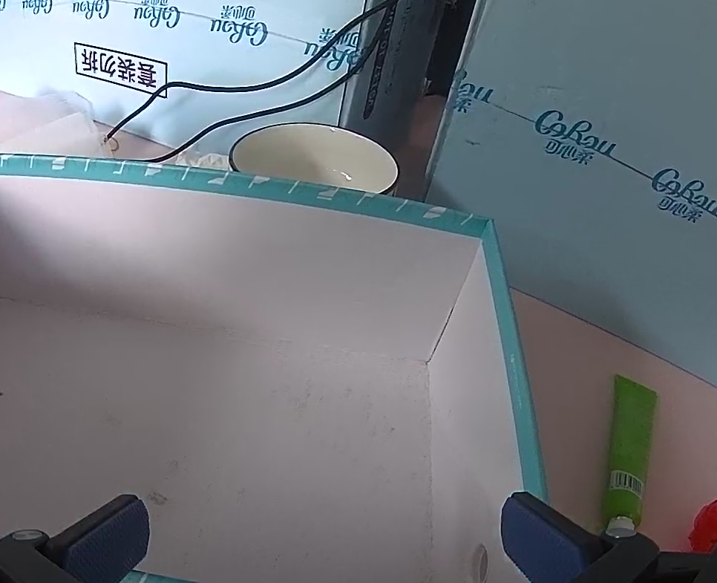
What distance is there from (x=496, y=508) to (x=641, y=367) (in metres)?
0.261

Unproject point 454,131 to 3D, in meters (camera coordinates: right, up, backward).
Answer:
(0.065, 0.108, -0.361)

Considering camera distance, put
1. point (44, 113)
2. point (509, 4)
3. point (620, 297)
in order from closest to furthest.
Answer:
point (509, 4)
point (620, 297)
point (44, 113)

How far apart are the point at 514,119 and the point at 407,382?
182 mm

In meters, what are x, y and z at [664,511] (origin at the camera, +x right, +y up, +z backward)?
(0.204, -0.135, -0.304)

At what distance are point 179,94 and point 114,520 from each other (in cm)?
41.1

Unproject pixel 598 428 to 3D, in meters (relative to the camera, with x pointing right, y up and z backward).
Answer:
(0.163, -0.087, -0.341)

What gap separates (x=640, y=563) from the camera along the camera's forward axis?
7.8 cm

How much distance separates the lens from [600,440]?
33.5 centimetres

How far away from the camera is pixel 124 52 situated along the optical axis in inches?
17.16

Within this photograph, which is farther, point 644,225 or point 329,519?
point 644,225

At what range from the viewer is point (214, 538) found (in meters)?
0.242

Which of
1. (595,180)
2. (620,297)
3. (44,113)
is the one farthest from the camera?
(44,113)

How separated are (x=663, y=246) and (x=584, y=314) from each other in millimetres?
89

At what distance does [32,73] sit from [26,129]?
4.79 inches

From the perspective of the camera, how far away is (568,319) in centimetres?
41.2

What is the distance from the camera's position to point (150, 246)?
288 millimetres

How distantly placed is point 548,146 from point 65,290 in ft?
1.047

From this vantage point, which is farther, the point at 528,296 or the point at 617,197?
the point at 528,296

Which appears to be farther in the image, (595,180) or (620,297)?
(620,297)

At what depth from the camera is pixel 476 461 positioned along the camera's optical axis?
0.757ft

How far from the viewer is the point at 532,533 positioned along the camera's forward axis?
0.115m

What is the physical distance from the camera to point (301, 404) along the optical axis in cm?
30.7
